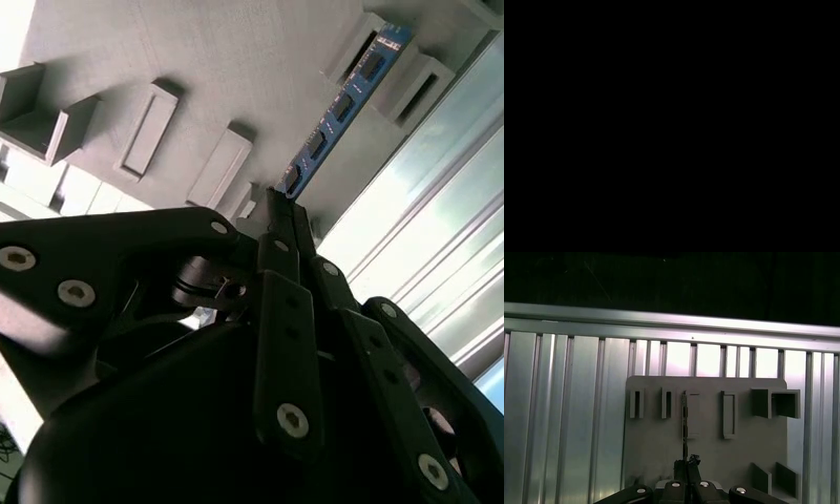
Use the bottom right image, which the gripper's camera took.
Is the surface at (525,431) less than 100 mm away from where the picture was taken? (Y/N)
N

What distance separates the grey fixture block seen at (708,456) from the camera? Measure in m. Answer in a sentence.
The camera is separated from the grey fixture block seen at (708,456) by 0.259 m.

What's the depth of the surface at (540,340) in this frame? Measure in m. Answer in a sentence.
Seen from the camera, the surface at (540,340) lies at a depth of 0.261 m.

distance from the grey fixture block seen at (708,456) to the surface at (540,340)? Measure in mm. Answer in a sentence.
The Euclidean distance from the grey fixture block seen at (708,456) to the surface at (540,340) measures 257 mm.

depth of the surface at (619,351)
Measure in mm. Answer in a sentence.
The surface at (619,351) has a depth from the camera of 264 mm.

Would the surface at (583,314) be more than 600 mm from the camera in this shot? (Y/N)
N

